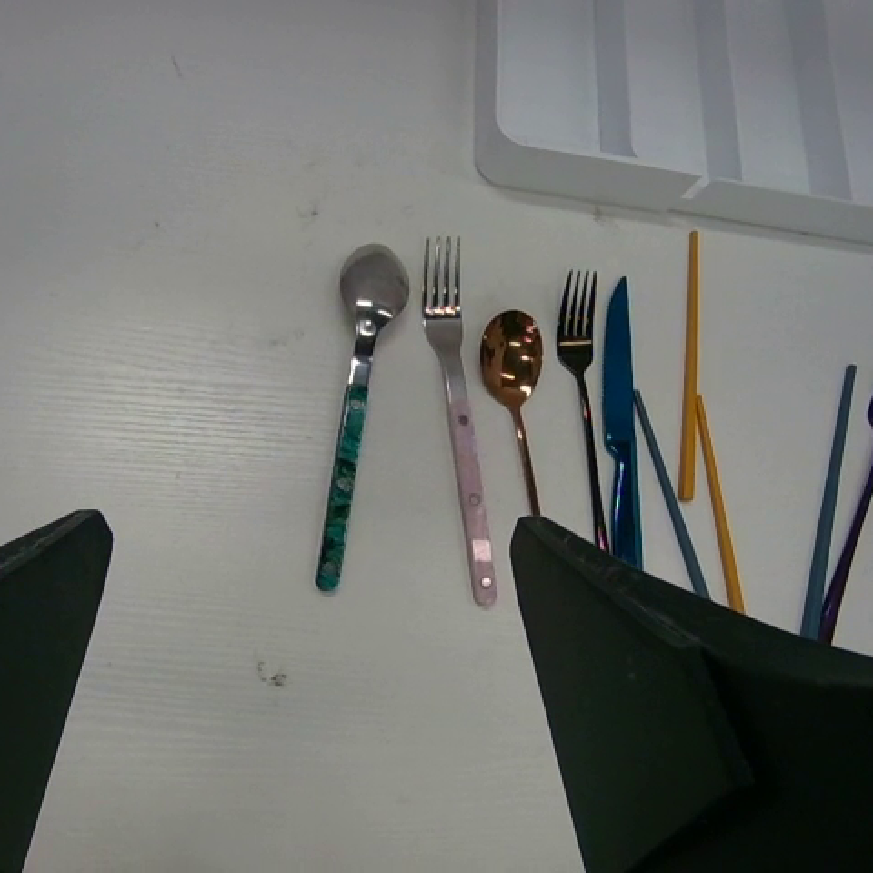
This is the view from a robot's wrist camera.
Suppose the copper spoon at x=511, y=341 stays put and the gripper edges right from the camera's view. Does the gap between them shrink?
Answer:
yes
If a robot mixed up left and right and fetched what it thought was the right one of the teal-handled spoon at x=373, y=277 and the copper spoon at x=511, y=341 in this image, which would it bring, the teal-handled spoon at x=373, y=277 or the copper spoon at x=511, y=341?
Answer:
the teal-handled spoon
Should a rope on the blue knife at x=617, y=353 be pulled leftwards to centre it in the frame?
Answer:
yes
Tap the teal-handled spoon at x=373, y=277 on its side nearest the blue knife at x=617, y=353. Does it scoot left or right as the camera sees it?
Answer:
left
